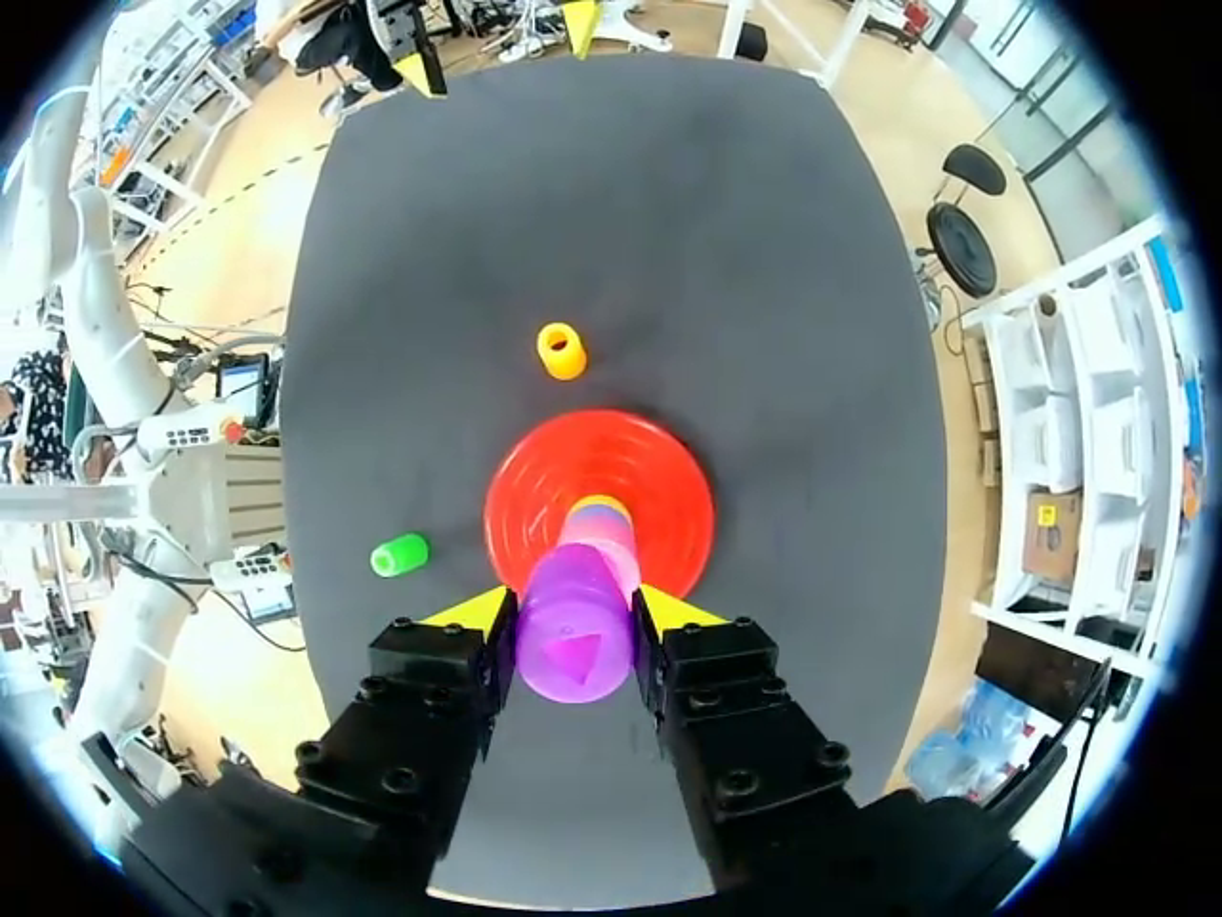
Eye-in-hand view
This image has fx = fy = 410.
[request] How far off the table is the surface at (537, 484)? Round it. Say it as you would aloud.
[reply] two centimetres
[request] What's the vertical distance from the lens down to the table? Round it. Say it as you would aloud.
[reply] thirty centimetres
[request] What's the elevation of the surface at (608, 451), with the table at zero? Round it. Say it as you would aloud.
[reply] two centimetres
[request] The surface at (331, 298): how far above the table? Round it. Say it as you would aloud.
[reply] zero centimetres
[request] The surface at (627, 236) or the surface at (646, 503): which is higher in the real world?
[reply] the surface at (646, 503)
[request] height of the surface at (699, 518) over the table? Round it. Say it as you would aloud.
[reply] two centimetres
